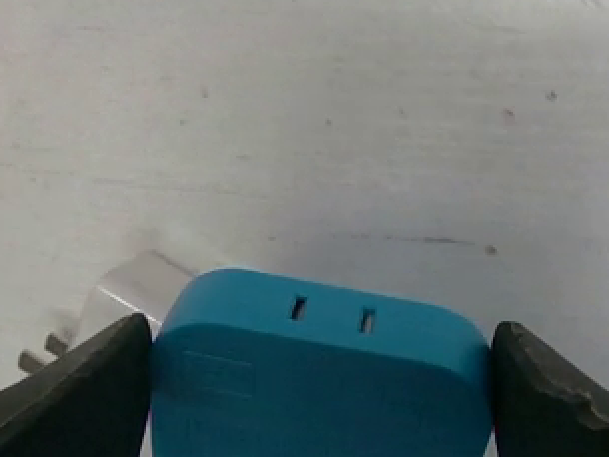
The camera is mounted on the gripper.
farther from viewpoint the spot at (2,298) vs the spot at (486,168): The spot at (2,298)
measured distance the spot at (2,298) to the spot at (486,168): 154 mm
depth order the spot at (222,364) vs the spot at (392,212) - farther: The spot at (392,212)
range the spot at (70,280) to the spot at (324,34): 107 mm
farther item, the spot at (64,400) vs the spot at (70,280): The spot at (70,280)
